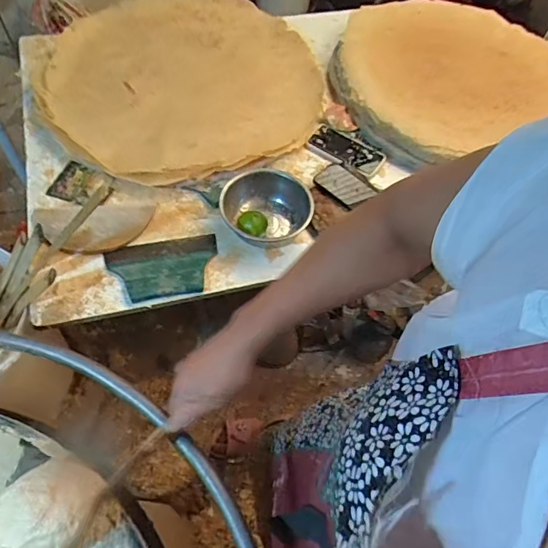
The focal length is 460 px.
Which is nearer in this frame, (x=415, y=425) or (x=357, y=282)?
(x=415, y=425)

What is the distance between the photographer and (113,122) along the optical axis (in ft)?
3.303

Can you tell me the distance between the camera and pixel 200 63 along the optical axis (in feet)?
3.555

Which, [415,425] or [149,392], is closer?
[415,425]

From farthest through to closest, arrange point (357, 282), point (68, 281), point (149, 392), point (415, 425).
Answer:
point (149, 392), point (68, 281), point (357, 282), point (415, 425)

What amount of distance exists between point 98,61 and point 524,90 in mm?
987

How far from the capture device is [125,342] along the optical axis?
141.4 centimetres

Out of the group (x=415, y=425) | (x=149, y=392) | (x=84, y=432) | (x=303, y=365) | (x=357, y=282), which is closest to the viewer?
(x=415, y=425)

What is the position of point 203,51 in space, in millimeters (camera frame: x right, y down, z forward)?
(-165, -525, 1090)

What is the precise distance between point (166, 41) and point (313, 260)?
900 mm

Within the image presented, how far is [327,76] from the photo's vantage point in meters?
1.153

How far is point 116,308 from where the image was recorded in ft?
2.477

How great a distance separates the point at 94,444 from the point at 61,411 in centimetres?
10.4

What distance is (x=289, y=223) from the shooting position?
0.884 meters

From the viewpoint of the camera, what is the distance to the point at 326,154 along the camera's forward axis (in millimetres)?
992

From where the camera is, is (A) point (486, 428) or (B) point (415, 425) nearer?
(A) point (486, 428)

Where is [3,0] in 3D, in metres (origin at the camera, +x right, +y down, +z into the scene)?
(-1.120, -1.131, 1.915)

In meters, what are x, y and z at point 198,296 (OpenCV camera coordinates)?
(-0.128, 0.039, 0.791)

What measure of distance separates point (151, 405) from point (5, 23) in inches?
84.31

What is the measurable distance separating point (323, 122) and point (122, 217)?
1.574 feet

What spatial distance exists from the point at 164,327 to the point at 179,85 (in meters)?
0.710

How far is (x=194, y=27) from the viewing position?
1125 mm

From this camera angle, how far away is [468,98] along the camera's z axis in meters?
1.050
